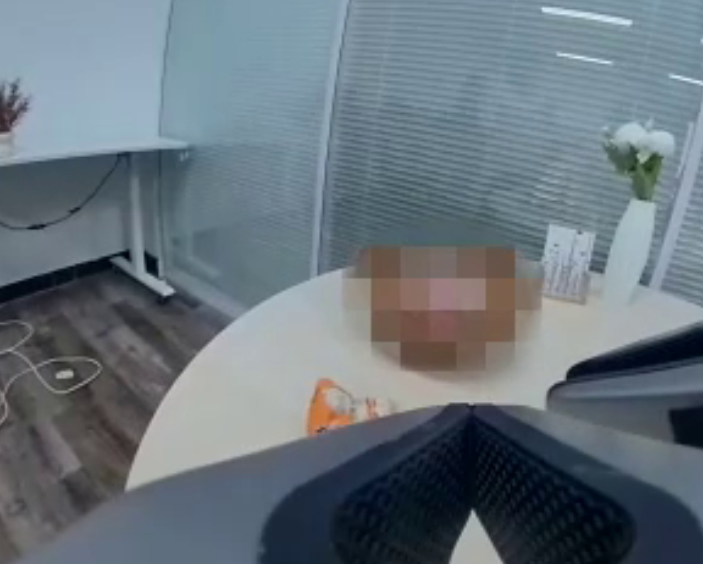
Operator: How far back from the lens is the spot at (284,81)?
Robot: 124 cm
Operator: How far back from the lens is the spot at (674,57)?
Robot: 56 cm
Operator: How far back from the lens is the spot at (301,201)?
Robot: 134 cm
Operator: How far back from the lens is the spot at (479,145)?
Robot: 93 cm
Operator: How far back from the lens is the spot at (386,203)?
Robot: 116 cm
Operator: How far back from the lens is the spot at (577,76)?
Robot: 72 cm
